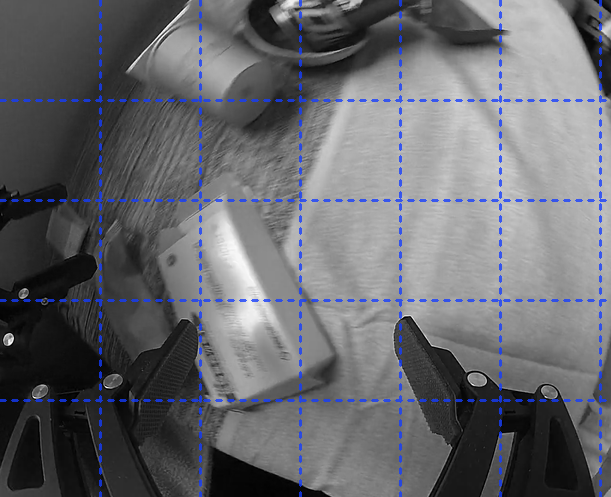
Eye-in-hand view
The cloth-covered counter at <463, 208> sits one hundred fifty-five millimetres from the camera.
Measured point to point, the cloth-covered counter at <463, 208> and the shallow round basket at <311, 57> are one hundred forty-three millimetres apart.
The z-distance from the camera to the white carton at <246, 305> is one hundred forty-seven millimetres.
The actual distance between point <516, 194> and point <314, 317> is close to one hundred fifty-four millimetres.
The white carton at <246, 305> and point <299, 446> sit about one hundred one millimetres from each other.
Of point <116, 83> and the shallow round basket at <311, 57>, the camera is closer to the shallow round basket at <311, 57>.
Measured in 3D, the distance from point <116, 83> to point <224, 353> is three hundred fifty-eight millimetres.
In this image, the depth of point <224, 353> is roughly one hundred forty-four millimetres.
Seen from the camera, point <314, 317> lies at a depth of one hundred sixty-four millimetres.
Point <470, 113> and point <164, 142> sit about two hundred forty-seven millimetres from each other.
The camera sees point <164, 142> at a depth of two hundred sixteen millimetres.
